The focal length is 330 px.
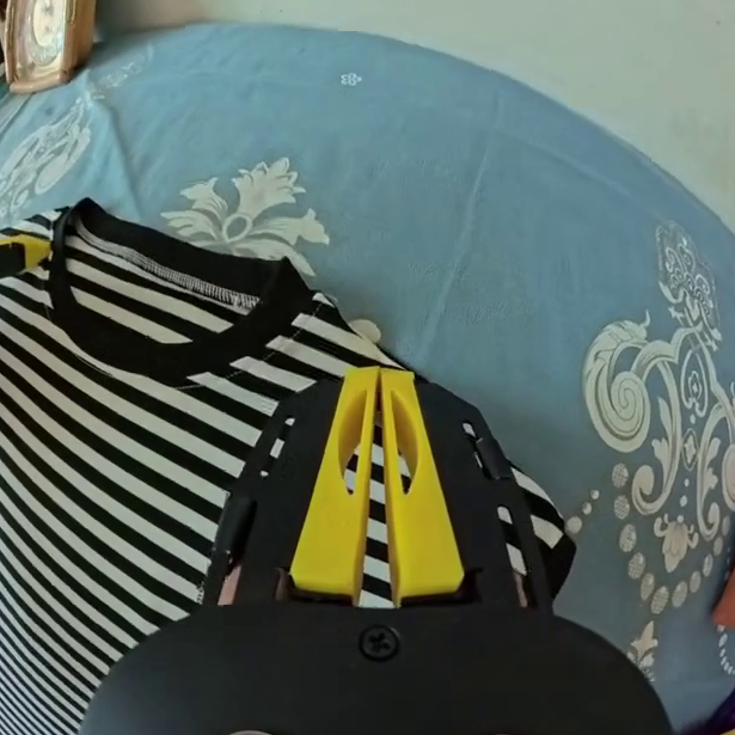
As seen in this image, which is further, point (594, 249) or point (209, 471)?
point (594, 249)

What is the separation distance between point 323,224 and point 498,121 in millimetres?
233

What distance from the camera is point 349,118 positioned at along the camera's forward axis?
0.886 ft

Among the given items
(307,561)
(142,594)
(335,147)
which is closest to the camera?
(307,561)

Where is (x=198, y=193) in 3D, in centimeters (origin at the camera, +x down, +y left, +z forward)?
(-14.8, 14.2, 24.2)

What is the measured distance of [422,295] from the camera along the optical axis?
222 mm

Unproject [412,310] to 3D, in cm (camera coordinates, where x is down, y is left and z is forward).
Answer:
(-3.8, -3.0, 21.9)

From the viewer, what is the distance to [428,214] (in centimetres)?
24.1

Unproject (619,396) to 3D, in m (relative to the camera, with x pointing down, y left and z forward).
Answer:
(0.019, -0.190, 0.208)

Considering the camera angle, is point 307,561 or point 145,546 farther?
point 145,546

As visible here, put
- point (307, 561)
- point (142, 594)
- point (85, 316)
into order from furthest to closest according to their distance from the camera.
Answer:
1. point (85, 316)
2. point (142, 594)
3. point (307, 561)

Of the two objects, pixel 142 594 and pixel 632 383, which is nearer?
pixel 142 594

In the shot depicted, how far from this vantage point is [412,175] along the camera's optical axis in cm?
25.2

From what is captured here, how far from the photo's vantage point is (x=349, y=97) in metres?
0.280

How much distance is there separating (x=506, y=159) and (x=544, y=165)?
0.044 metres

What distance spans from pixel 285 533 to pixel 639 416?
0.267 m

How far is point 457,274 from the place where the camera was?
22.8cm

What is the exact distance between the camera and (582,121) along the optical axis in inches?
11.92

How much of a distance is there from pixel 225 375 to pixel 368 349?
0.300 ft

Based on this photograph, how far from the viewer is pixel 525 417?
201 millimetres

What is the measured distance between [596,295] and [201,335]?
0.299m

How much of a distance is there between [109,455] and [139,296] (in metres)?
0.115

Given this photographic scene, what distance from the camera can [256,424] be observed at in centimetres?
19.3
